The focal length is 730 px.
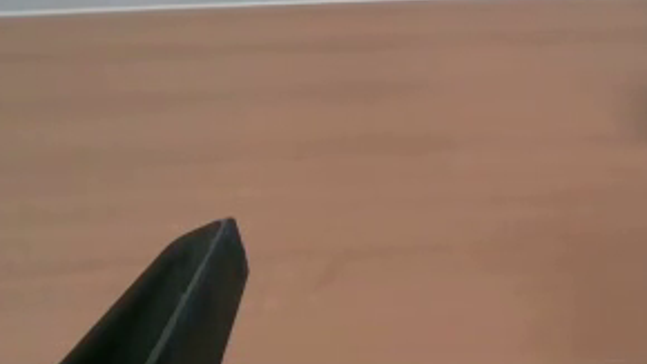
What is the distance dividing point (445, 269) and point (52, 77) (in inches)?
19.31

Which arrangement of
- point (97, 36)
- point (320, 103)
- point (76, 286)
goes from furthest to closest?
1. point (97, 36)
2. point (320, 103)
3. point (76, 286)

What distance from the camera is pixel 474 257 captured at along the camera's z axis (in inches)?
19.24

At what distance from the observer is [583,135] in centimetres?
61.0

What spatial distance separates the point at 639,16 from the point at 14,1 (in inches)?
28.59

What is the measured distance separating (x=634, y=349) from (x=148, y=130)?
1.503 feet

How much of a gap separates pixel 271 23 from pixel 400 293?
1.608 ft

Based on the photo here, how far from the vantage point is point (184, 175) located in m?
0.618

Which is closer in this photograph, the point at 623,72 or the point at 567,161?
the point at 567,161

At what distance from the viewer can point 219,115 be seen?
0.697 meters

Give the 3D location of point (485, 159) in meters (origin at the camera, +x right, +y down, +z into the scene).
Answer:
(0.133, -0.019, 0.590)

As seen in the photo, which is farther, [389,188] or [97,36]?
[97,36]

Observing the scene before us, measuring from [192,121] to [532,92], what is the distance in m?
0.312

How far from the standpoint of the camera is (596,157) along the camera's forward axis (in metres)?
0.578

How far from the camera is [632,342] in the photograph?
0.408 metres

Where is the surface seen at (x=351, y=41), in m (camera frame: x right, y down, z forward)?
(0.034, -0.151, 0.819)

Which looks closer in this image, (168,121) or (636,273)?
(636,273)

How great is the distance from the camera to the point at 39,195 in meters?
0.613

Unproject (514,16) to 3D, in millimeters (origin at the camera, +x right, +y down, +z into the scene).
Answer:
(222, -192, 844)

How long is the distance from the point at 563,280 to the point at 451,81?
12.00 inches

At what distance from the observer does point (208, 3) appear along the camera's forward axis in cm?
93.5

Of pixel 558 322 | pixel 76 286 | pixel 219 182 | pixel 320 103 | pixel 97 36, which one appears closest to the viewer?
pixel 558 322

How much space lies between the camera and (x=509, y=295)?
0.455 metres
